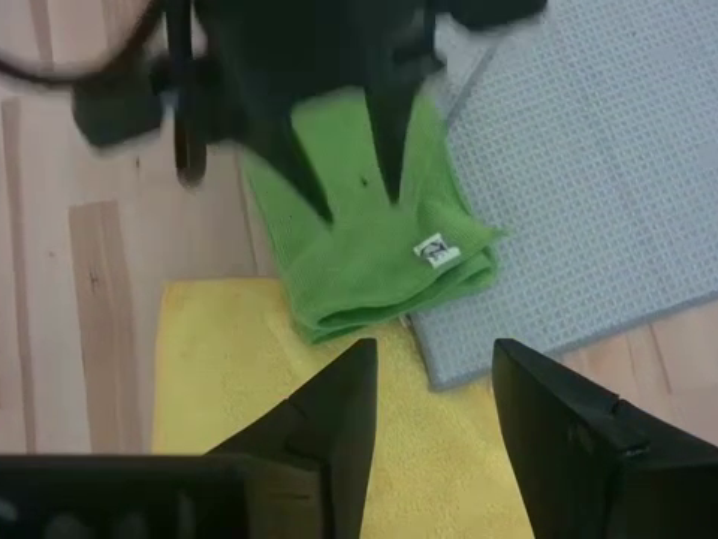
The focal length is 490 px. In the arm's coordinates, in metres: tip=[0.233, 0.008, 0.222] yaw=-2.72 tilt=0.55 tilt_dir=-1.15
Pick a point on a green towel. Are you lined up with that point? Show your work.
Green towel: pixel (373, 256)
Spot straight below the gripper: (405, 361)
Offset right in the picture ~ -0.021 m
Offset up in the picture ~ 0.068 m
Picture right, in the arm's axes = (cos(yaw), sin(yaw)) = (cos(-2.72), sin(-2.72)) = (-0.912, -0.409)
Picture up, in the arm's axes = (-sin(yaw), cos(yaw)) = (0.409, -0.912)
Move = offset right * picture right + offset up * picture up = -0.021 * (-0.912, -0.409) + 0.068 * (0.409, -0.912) = (0.047, -0.053) m
Target = tip + move = (0.233, 0.008) + (0.047, -0.053) = (0.280, -0.045) m
Length of the move = sqrt(0.047**2 + (-0.053)**2) = 0.071 m
Lined up (within 0.02 m)? 0.071 >= 0.02, so no
